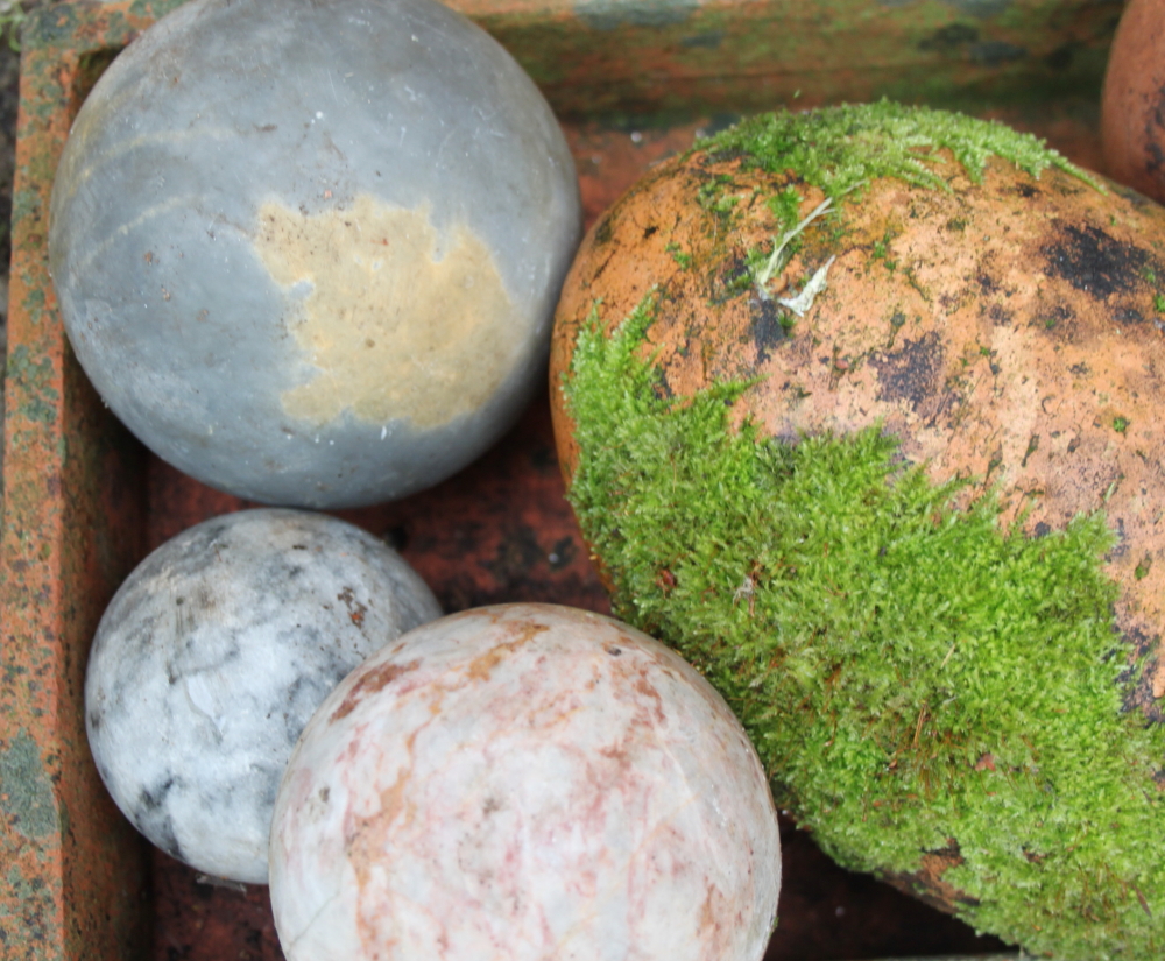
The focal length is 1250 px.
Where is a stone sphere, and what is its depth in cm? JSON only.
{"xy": [232, 670], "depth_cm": 24.2}
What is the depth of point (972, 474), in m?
0.22
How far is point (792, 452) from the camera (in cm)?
22.8
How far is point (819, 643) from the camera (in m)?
0.23
